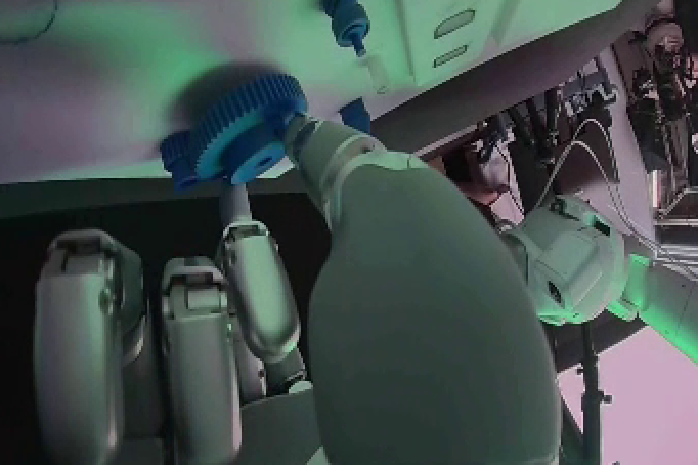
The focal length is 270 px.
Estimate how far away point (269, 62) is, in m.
0.112
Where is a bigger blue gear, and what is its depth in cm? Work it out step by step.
Pixel: (240, 134)
Endpoints: (192, 168), (303, 94)
Size in the image = √((303 − 192)² + (168 − 94)²) = 133 px
Physical size ≈ 6.0 cm
Distance from the camera = focal length × physical size / size in the image = 270 × 6.0 / 133 = 12.2 cm
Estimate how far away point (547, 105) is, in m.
0.496
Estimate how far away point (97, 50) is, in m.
0.061
